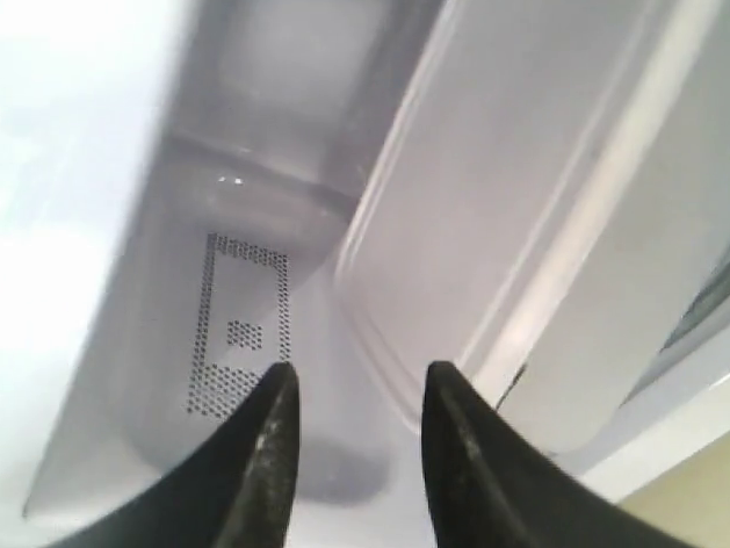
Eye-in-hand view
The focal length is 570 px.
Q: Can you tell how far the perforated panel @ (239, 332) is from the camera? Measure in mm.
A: Seen from the camera, the perforated panel @ (239, 332) lies at a depth of 329 mm.
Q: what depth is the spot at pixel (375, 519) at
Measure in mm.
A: Along the camera's viewing axis, the spot at pixel (375, 519) is 275 mm out.
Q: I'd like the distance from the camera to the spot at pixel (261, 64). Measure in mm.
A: In camera coordinates, the spot at pixel (261, 64) has a depth of 394 mm.
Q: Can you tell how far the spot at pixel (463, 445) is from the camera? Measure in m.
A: The depth of the spot at pixel (463, 445) is 0.086 m.
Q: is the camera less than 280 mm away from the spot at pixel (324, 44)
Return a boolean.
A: False
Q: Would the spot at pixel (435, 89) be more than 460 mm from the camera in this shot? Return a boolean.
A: False
